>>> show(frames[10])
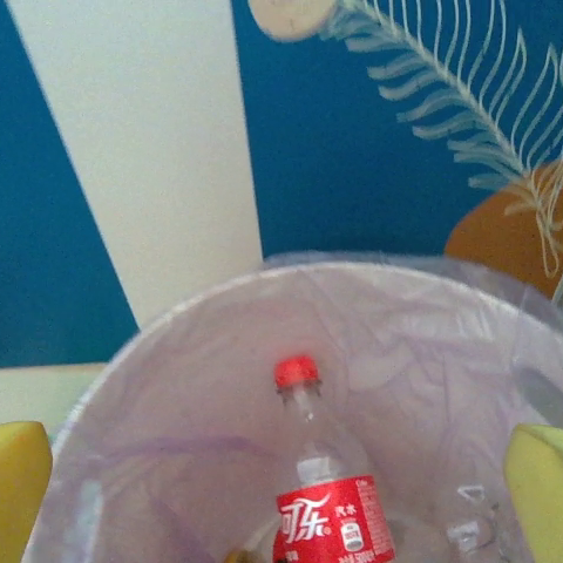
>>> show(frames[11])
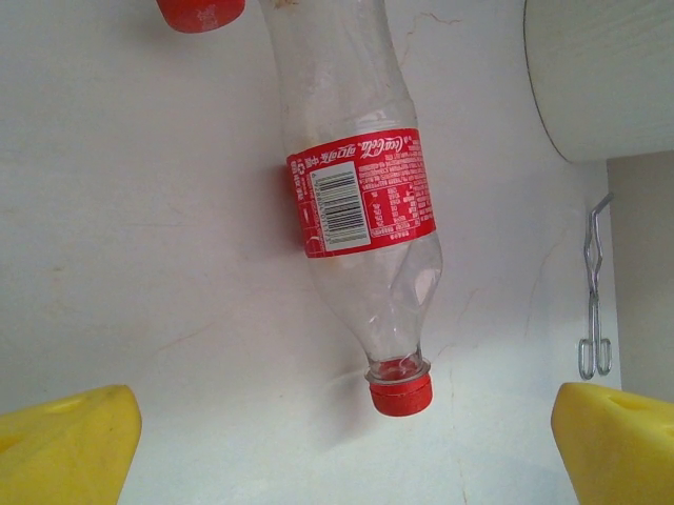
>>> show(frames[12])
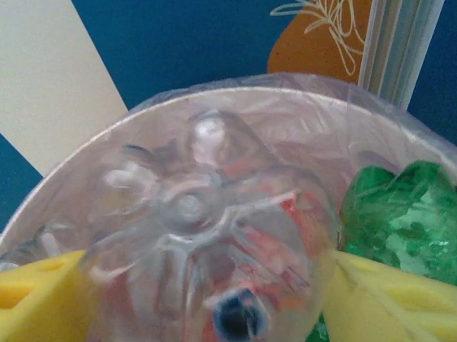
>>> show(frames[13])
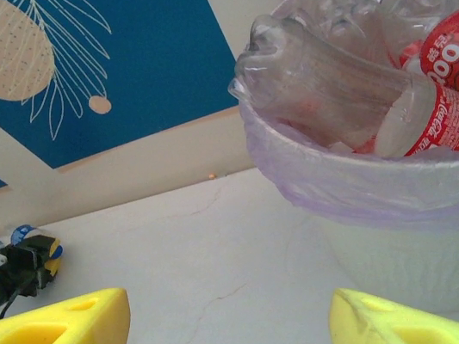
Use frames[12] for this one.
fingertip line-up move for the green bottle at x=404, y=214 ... Right by 2.8 inches, up by 0.0 inches.
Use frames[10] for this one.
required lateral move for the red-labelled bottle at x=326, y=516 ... Right.
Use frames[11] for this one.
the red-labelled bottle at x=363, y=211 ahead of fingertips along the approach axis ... 3.5 inches.
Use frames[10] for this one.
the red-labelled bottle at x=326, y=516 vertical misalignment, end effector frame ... Down by 6.2 inches.
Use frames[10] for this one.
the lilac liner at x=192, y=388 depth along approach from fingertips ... 6.1 inches.
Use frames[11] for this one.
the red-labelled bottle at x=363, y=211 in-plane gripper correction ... Right by 0.3 inches, up by 0.6 inches.
